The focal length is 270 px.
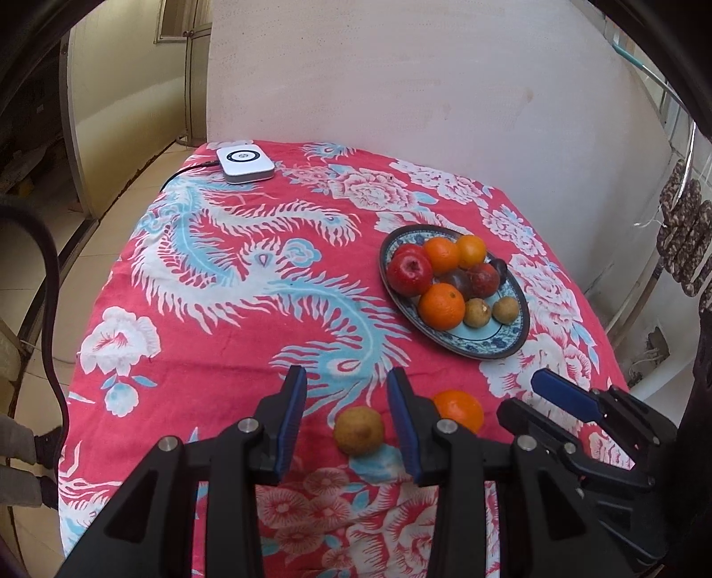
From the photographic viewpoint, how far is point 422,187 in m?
0.359

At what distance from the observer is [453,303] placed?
0.173 meters

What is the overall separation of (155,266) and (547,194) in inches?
28.21

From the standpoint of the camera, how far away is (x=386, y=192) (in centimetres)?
31.5

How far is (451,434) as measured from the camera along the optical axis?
0.236ft

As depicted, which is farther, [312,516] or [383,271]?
[383,271]

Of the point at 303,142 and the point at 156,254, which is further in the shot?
the point at 303,142

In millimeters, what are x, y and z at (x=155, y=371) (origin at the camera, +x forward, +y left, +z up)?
(132, 112, -40)

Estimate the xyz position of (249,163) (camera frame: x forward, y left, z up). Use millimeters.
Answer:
(273, 109, 163)

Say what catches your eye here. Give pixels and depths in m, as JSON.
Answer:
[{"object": "brown fruit", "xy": [358, 430], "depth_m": 0.119}, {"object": "blue patterned plate", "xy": [487, 355], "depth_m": 0.173}, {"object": "orange", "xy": [459, 410], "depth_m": 0.129}]

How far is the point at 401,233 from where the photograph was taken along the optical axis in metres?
0.240

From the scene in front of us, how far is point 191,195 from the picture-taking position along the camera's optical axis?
24.3 centimetres

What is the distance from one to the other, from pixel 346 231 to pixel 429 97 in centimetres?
29.6

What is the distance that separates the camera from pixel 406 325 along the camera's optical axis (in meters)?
0.191

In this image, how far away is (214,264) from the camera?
189 mm

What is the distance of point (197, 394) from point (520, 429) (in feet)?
0.577

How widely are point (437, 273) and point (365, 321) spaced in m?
0.079
